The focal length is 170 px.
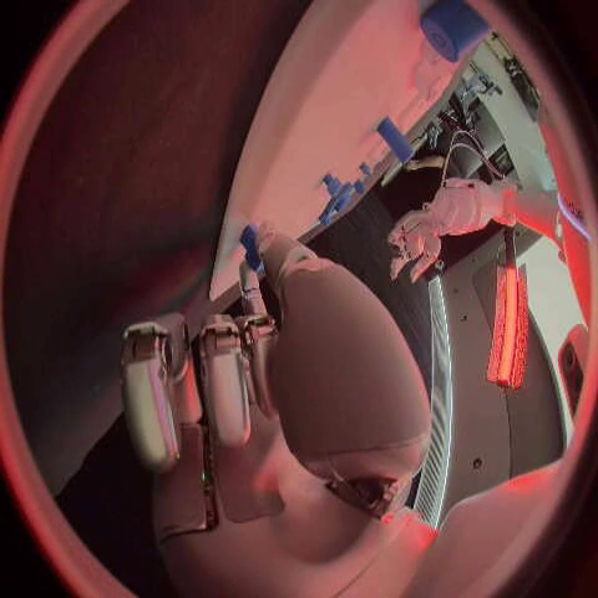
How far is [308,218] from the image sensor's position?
0.255m

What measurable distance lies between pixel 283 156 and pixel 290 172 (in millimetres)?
21

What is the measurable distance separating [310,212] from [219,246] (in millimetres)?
164

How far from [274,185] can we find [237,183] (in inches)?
1.26

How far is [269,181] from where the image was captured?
0.090 metres

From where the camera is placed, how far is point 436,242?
28.8 centimetres

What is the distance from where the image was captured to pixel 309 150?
0.292ft

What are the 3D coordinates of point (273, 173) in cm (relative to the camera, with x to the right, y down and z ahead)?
(-1.2, -5.8, 8.6)

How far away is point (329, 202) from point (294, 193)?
153 mm

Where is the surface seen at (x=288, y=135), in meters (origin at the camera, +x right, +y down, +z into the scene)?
(-0.003, -0.063, 0.066)

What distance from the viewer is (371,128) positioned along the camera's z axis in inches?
4.48

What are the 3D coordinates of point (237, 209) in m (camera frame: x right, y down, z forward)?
(-0.033, -0.042, 0.090)

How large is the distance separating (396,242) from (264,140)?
0.382m

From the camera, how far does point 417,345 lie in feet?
4.620

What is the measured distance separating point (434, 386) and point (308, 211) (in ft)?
6.699

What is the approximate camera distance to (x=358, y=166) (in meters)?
0.223

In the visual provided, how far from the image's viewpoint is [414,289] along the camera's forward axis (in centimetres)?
185.1

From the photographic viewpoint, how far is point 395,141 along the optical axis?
105mm
